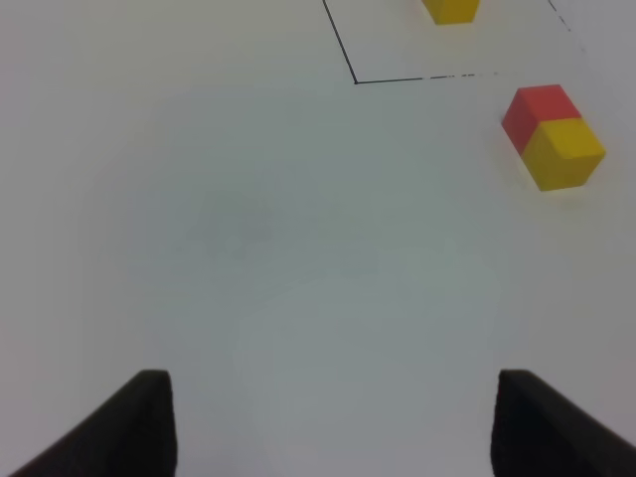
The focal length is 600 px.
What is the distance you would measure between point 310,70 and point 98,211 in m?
0.257

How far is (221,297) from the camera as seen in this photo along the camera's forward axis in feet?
1.395

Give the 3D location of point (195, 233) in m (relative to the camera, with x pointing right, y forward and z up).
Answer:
(-0.099, 0.464, 0.007)

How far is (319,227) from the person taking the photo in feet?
1.557

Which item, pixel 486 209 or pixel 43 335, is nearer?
pixel 43 335

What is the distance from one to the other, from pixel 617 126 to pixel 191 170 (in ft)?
1.324

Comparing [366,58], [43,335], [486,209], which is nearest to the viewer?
[43,335]

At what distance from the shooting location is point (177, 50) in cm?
61.1

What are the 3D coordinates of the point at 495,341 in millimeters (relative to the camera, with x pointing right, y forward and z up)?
(118, 417, -68)

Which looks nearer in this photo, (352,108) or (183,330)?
(183,330)

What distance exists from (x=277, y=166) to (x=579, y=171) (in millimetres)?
253

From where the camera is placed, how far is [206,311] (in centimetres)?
41.6

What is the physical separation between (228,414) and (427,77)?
40.1cm

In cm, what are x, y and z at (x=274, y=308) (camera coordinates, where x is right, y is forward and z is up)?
(-3.4, 42.2, -4.6)

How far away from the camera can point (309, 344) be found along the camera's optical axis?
0.403m

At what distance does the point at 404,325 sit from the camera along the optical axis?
0.419 m

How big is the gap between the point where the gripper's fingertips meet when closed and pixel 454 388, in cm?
28.5

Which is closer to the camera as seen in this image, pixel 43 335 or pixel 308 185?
pixel 43 335

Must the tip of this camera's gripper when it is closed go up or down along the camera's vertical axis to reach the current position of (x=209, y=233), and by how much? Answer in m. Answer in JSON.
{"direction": "up", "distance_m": 0.037}

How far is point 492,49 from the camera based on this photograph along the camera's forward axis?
25.62 inches

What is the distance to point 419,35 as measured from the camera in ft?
2.145

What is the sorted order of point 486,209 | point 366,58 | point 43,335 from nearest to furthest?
point 43,335, point 486,209, point 366,58

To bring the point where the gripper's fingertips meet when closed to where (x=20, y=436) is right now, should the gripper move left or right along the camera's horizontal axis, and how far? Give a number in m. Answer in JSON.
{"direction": "left", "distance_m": 0.178}

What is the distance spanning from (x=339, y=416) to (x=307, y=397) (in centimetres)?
2.3

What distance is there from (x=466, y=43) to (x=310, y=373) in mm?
431

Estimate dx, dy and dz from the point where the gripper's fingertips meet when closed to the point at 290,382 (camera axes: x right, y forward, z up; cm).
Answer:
(-2.4, 26.0, -5.9)

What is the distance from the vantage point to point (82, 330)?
401 millimetres
